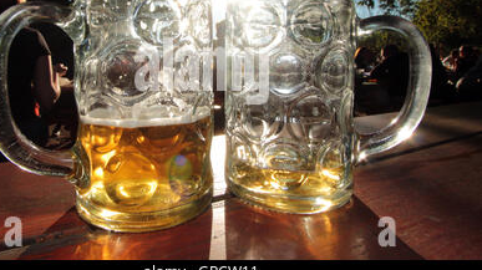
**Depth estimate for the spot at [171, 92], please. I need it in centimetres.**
25.5 centimetres

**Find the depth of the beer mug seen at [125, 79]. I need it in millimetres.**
246 millimetres

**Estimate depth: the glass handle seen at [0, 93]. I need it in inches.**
9.6 inches

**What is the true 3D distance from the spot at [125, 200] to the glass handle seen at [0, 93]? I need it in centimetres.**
10.4 centimetres

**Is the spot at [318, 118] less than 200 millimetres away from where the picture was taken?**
No

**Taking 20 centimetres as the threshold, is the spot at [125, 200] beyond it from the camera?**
Yes

